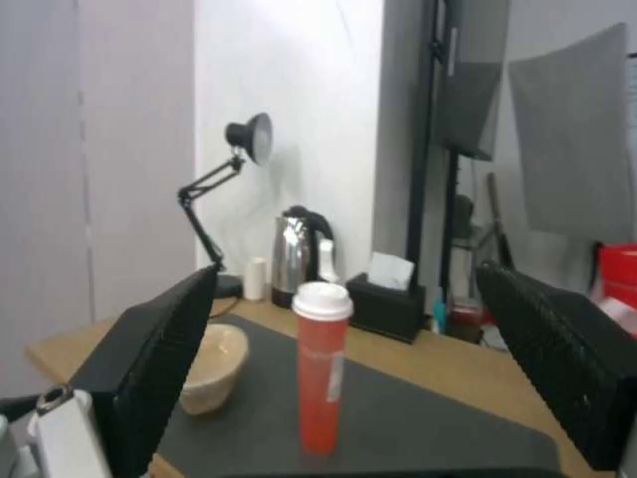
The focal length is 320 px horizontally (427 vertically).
The point at (234,459) sits 48.1 cm from the camera.
The z-distance from the camera to the cup at (323,372) is 46.8 cm.
In camera coordinates, the point at (511,159) has a depth of 285.9 cm.
Looking at the point at (557,263) and the point at (66,273), the camera sits closer to the point at (66,273).
The picture puts the point at (487,403) at a depth of 64.1 cm.
The z-distance from the camera to the point at (296,42) is 109.3 cm.
